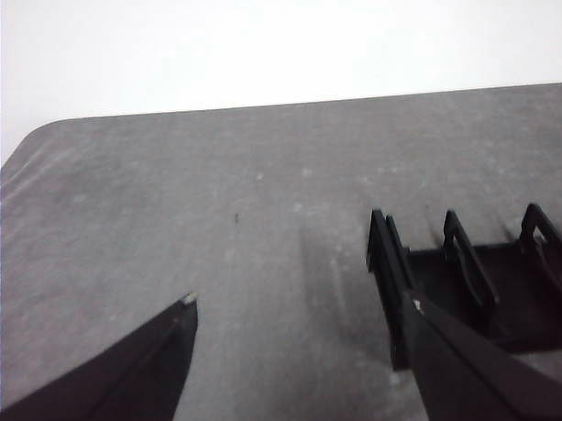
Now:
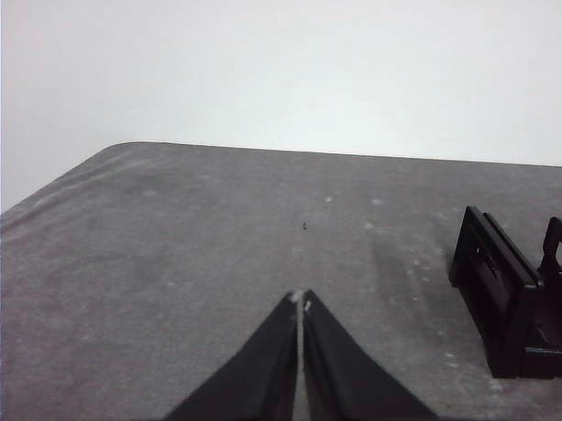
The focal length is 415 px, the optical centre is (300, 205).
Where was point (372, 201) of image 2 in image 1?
[302, 171]
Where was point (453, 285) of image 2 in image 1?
[369, 270]
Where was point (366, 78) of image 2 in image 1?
[284, 23]
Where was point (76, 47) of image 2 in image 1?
out of view
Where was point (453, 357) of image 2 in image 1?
[362, 355]
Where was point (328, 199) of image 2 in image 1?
[259, 176]
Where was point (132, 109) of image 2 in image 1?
[41, 88]
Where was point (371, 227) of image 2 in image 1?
[300, 208]
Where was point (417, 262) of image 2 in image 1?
[340, 248]
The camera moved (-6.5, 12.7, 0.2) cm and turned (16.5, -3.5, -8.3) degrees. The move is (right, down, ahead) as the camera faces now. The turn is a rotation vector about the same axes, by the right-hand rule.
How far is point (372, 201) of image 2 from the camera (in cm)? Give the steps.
In image 1: (302, 171)
Lens distortion: small
With the camera's turn undone = (302, 171) rotated by (-16.5, 3.5, 8.3) degrees = (324, 294)
Disparity in y = 294 - 201 = 93 px
Pixels from centre = 294 - 205 = 89 px
Depth = (focal length × move down - pixels from centre × move ahead) / disparity = (415 × 12.7 - 89 × 0.2) / 93 = (5270.5 - 17.8) / 93 = 5252.7 / 93 = 56.5 cm
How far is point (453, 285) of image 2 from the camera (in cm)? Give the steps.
In image 1: (369, 270)
Lens distortion: small
With the camera's turn undone = (369, 270) rotated by (-16.5, 3.5, 8.3) degrees = (383, 416)
Disparity in y = 416 - 285 = 131 px
Pixels from centre = 416 - 205 = 211 px
Depth = (focal length × move down - pixels from centre × move ahead) / disparity = (415 × 12.7 - 211 × 0.2) / 131 = (5270.5 - 42.2) / 131 = 5228.3 / 131 = 39.9 cm
